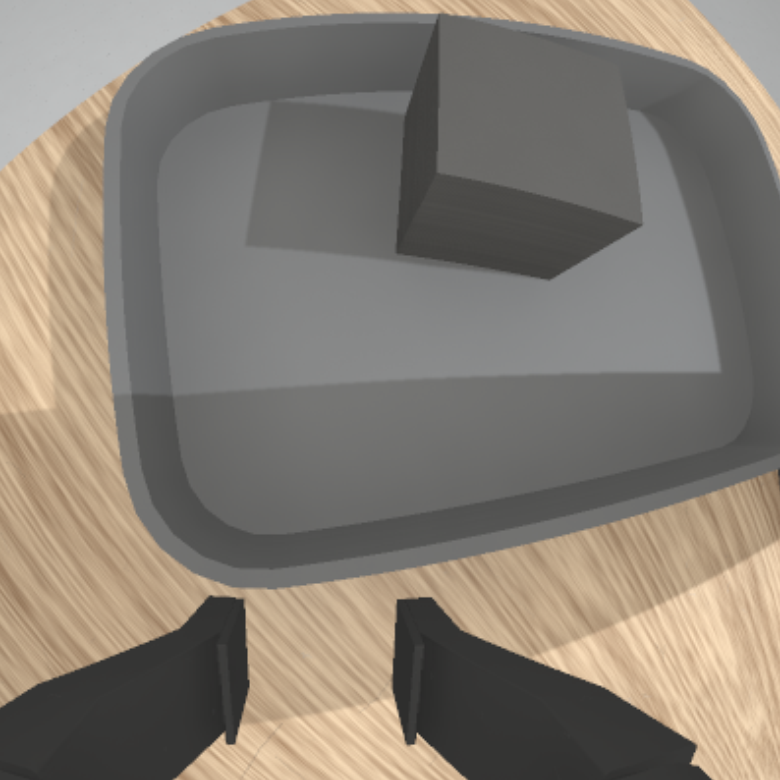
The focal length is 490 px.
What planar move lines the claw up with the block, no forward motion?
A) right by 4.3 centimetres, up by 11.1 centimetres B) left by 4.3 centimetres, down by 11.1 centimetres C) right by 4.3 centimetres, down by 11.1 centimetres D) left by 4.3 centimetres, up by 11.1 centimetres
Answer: A
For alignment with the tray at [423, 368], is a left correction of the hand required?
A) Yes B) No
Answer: B
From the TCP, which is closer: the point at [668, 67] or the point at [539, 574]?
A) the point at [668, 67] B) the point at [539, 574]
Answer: B
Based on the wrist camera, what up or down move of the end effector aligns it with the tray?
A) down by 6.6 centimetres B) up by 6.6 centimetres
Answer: B
